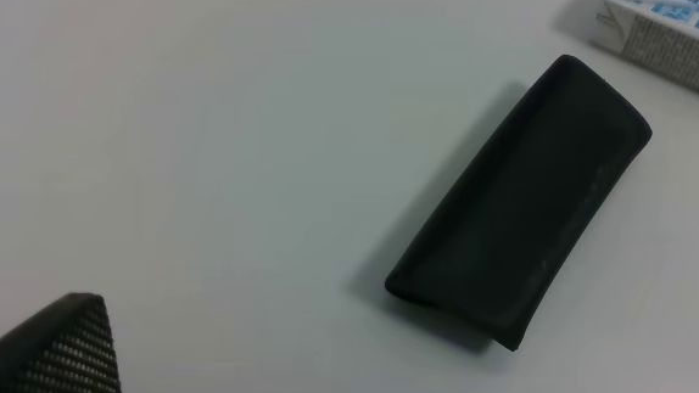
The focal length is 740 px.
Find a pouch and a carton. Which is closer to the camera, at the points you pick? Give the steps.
Pouch: pixel (520, 201), depth ≈ 38.5 cm
Carton: pixel (691, 24), depth ≈ 45.3 cm
Compare the depths: 38.5 < 45.3
Closer: pouch
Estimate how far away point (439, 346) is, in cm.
37.3
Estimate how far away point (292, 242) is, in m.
0.404
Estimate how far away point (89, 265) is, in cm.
39.4
